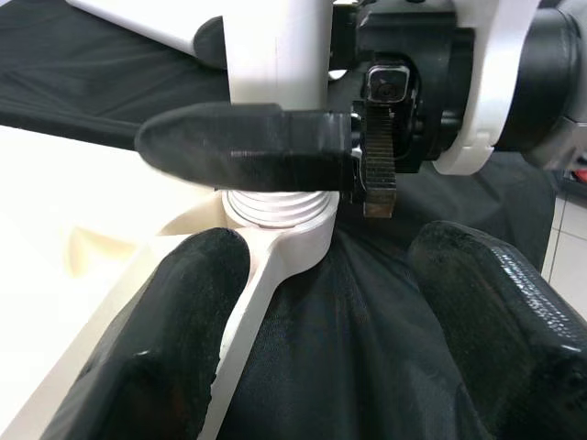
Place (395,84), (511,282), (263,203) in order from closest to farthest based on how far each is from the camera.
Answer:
(511,282), (395,84), (263,203)

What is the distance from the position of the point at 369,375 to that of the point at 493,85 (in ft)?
0.354

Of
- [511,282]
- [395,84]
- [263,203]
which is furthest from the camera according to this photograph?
[263,203]

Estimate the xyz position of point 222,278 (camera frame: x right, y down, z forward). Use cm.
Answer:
(-1.7, 1.3, 8.2)

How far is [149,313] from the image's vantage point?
6.2 cm

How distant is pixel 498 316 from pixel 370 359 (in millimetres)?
91

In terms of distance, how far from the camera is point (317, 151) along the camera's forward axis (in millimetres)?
96

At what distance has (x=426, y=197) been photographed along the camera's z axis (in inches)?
8.27

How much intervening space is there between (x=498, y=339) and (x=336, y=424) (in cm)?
8.7

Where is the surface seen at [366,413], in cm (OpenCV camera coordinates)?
(2.4, 7.0, 13.3)

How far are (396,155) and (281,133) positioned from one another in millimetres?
39

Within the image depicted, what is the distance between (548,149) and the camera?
11.5 cm

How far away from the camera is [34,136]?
199mm

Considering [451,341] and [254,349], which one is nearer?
[451,341]

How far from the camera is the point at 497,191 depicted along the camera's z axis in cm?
22.1

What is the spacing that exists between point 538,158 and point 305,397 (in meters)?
0.114

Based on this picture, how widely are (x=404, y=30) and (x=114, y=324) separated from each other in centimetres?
9.4

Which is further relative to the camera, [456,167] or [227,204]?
[227,204]

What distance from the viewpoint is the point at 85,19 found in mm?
408

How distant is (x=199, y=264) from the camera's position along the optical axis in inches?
2.98

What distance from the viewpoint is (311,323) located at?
15.5cm

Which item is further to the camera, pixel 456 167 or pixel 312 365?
pixel 312 365

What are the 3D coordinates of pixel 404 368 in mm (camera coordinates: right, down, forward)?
(41, 58, 145)
